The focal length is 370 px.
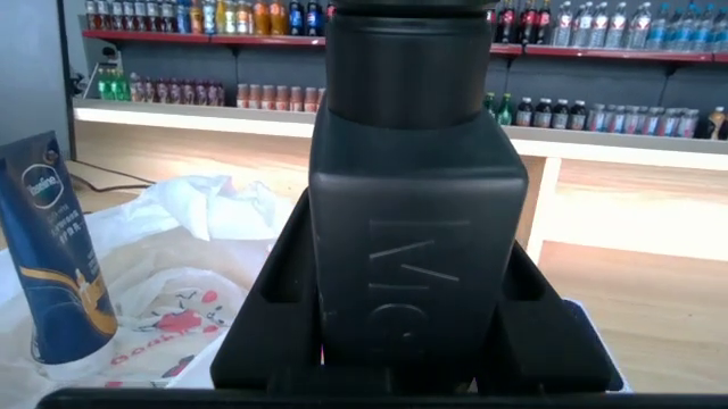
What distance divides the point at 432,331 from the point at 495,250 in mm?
22

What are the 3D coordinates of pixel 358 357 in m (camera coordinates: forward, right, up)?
(0.081, -0.001, -0.033)

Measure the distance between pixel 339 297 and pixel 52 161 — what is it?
0.914ft

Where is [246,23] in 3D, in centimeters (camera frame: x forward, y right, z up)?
(178.9, -56.5, 89.5)

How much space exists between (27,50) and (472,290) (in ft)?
2.10

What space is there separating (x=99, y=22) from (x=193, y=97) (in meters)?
0.49

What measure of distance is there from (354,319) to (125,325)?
1.049 feet

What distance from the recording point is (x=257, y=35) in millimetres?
1777

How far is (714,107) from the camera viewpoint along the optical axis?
5.691ft

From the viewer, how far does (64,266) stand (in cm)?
25.8

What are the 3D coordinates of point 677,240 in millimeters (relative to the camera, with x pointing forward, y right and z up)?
(504, 432, -45)

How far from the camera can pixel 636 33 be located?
157.7cm

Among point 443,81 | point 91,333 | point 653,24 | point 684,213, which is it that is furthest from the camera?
point 653,24

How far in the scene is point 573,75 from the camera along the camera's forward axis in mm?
1812

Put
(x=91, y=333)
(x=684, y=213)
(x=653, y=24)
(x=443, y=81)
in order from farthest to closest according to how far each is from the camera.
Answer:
(x=653, y=24) > (x=684, y=213) > (x=91, y=333) > (x=443, y=81)

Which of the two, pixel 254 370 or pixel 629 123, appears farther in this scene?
pixel 629 123

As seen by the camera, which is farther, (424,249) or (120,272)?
(120,272)

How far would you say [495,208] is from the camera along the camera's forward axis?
0.06 metres

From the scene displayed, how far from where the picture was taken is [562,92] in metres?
1.85

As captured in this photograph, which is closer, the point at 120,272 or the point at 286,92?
the point at 120,272

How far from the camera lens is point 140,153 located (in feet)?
2.05

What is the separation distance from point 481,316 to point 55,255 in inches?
11.52

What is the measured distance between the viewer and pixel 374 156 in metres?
0.06
